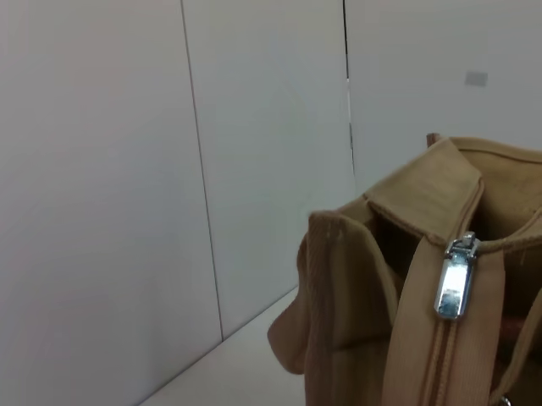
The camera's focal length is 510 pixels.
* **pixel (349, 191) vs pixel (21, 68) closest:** Pixel (21, 68).
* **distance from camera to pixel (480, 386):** 16.5 centimetres.
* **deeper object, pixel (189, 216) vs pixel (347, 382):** Pixel (189, 216).
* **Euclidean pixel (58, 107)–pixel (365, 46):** 58.0 centimetres.
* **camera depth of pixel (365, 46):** 85.9 centimetres.
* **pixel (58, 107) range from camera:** 42.1 centimetres.
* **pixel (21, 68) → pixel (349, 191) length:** 62.7 centimetres.
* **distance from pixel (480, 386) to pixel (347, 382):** 5.2 centimetres.
